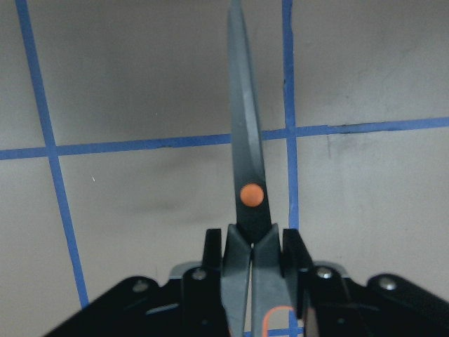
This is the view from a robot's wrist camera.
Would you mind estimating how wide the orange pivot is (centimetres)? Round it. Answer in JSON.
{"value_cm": 1}
